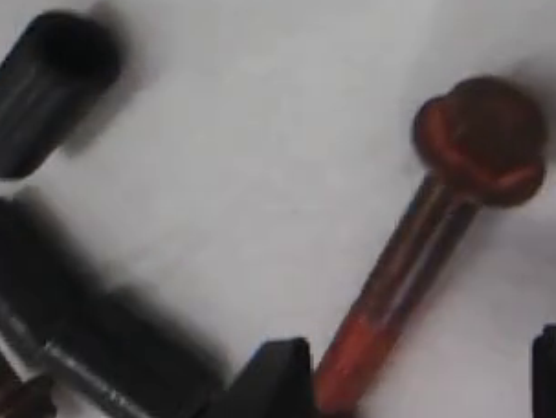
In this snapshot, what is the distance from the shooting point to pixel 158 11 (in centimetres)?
15.3

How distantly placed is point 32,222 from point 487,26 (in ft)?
0.370

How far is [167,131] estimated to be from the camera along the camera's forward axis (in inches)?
6.43

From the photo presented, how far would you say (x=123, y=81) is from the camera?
16.4 centimetres

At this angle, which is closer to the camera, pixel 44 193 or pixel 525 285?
pixel 525 285

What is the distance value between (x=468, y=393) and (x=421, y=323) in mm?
14

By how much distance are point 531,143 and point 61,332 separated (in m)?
0.109

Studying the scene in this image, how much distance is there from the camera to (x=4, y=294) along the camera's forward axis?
19.2 cm

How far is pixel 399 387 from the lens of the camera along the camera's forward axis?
0.521ft

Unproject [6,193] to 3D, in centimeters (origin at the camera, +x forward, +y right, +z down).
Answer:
(19.7, -5.5, -0.4)

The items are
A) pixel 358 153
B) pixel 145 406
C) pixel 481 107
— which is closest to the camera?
pixel 481 107

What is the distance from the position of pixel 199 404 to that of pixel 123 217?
3.8cm

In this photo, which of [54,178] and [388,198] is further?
[54,178]

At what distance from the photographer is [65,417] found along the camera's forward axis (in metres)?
0.220

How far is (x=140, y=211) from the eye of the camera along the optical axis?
176 mm

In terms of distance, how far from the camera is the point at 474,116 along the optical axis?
11.5cm

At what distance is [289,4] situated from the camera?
137mm

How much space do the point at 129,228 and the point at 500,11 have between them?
0.294ft

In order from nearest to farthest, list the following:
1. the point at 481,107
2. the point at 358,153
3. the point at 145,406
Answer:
the point at 481,107
the point at 358,153
the point at 145,406

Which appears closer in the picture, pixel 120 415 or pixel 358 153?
pixel 358 153

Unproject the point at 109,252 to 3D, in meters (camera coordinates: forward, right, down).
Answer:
(0.186, -0.033, 0.008)

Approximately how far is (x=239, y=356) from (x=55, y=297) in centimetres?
4.0

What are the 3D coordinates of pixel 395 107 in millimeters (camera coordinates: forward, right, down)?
(135, 17, -15)
